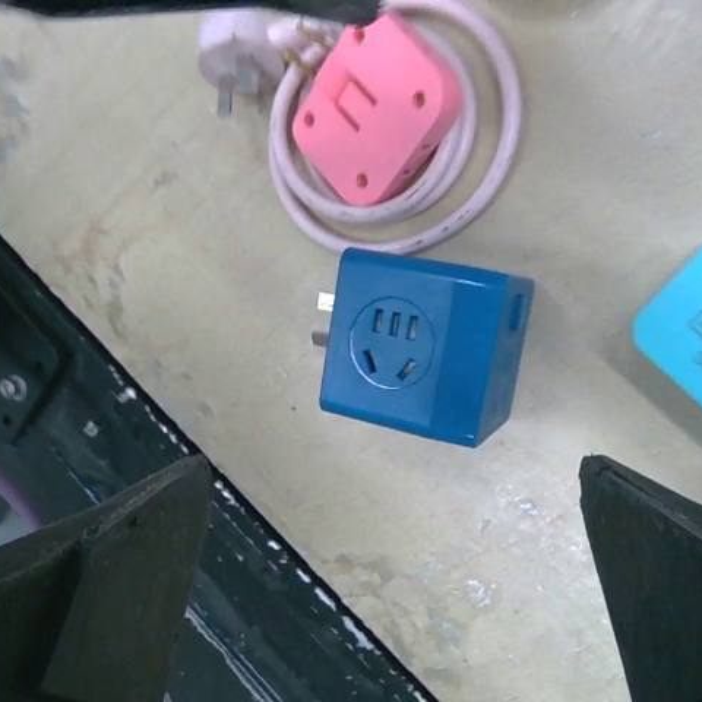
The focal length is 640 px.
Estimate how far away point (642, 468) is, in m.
0.25
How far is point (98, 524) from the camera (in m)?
0.10
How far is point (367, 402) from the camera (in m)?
0.22
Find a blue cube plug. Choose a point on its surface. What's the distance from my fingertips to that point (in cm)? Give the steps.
Where the fingertips would meet: pixel (395, 472), depth ≈ 14.8 cm
Blue cube plug: pixel (429, 315), depth ≈ 20.7 cm
Forward = object depth - fingertip depth = 20.7 - 14.8 = 5.9 cm
Right of the fingertips ≈ 1.0 cm
Down from the fingertips ≈ -4.1 cm
Distance = √(forward² + right² + down²) = √(5.9² + 1.0² + (-4.1)²) = 7.3 cm
